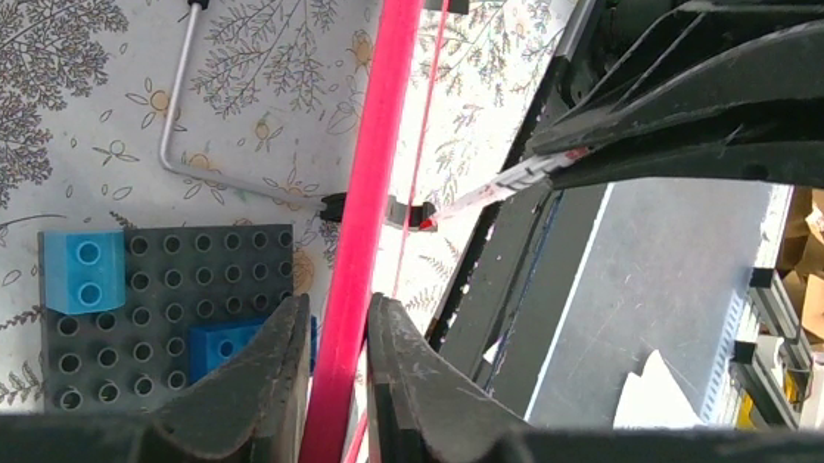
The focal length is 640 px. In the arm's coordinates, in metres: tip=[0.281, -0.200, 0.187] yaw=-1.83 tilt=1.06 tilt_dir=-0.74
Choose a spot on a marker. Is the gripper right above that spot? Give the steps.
Marker: at (529, 171)
Going straight down, the gripper lands at: (123, 281)
Error right in the image ~ 0.130 m
Error up in the image ~ 0.046 m
Image right, in the arm's axes = (cos(yaw), sin(yaw)) = (cos(-1.83), sin(-1.83)) = (-0.256, -0.967)
Image up, in the arm's axes = (-sin(yaw), cos(yaw)) = (0.967, -0.256)
Move = error right * image right + error up * image up = 0.130 * (-0.256, -0.967) + 0.046 * (0.967, -0.256) = (0.011, -0.137) m
Goal = tip + move = (0.281, -0.200) + (0.011, -0.137) = (0.292, -0.337) m
Distance to move = sqrt(0.011**2 + (-0.137)**2) = 0.137 m
Lined up (within 0.02 m)? 0.137 >= 0.02, so no
